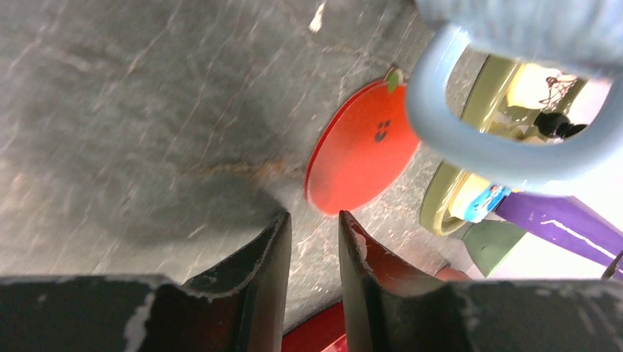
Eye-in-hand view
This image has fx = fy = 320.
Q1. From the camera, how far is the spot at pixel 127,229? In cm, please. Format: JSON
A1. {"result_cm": 9.9}

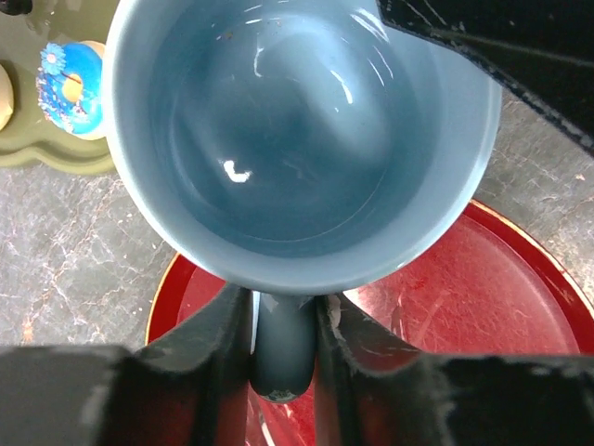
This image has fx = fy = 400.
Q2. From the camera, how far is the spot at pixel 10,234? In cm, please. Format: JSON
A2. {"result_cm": 35.6}

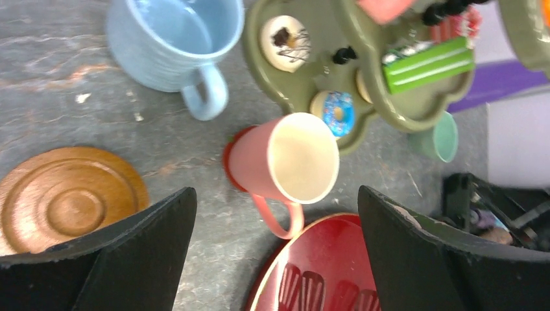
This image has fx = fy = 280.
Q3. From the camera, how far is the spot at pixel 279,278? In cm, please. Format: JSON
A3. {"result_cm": 34.5}

